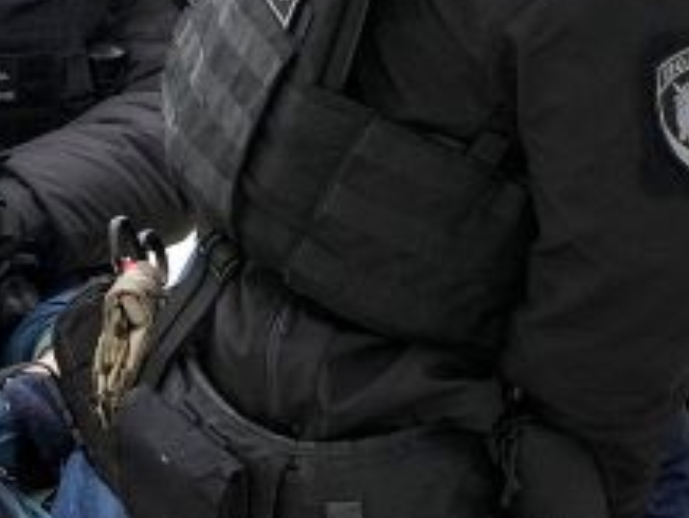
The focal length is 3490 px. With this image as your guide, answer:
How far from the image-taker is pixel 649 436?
3.18m

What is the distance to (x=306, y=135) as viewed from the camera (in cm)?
303

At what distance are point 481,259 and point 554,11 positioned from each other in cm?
26

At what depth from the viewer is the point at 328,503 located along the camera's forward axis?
3092 mm

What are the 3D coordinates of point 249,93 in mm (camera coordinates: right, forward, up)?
(-84, 3095, 146)

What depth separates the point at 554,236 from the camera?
2991 millimetres

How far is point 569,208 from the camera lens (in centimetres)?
296

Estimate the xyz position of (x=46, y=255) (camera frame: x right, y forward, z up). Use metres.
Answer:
(-0.37, 4.28, 0.00)

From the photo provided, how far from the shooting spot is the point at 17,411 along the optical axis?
145 inches

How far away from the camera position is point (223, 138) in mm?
3137

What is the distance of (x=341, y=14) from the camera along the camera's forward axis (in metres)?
2.99

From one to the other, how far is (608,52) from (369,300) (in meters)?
0.32

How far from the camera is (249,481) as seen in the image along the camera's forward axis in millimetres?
3116

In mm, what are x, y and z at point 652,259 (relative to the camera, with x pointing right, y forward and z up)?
(258, 3000, 0)
